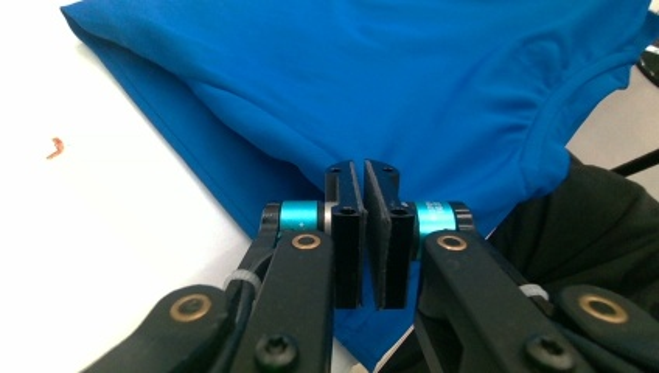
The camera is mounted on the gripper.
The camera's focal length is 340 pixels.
Of the spot at [558, 209] and the spot at [58, 213], the one sitting further away is the spot at [558, 209].
Of the spot at [526, 123] and the spot at [84, 230], the one sitting further away is the spot at [526, 123].
Of the spot at [269, 154] and the spot at [286, 266], the one sitting further away is the spot at [269, 154].
